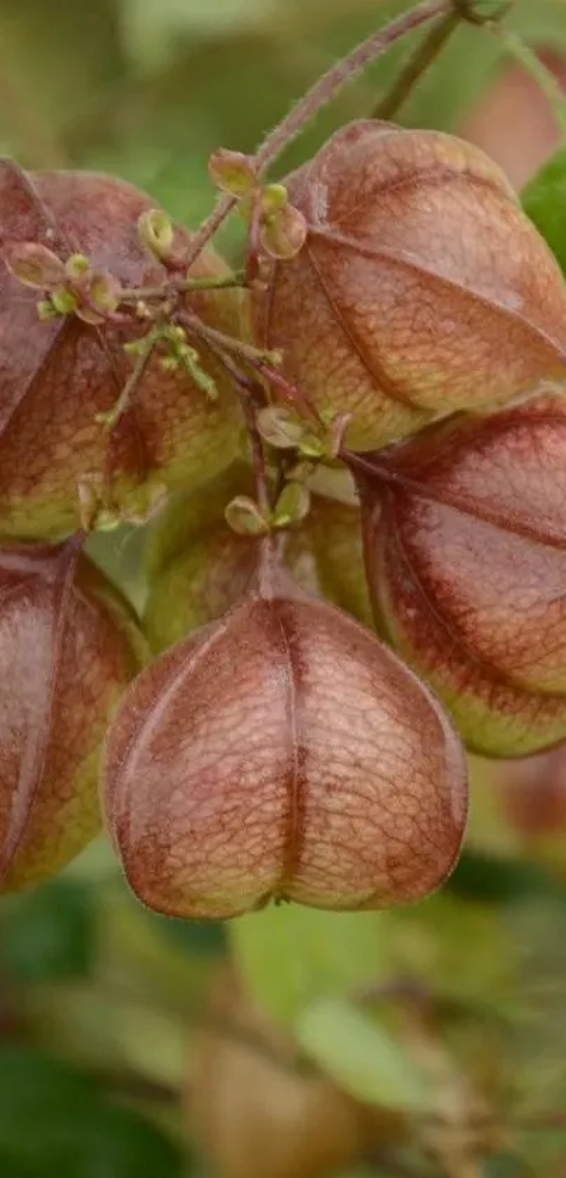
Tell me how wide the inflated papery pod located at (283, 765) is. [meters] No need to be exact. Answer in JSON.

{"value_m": 0.03}

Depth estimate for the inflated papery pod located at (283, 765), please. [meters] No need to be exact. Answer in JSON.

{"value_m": 0.26}

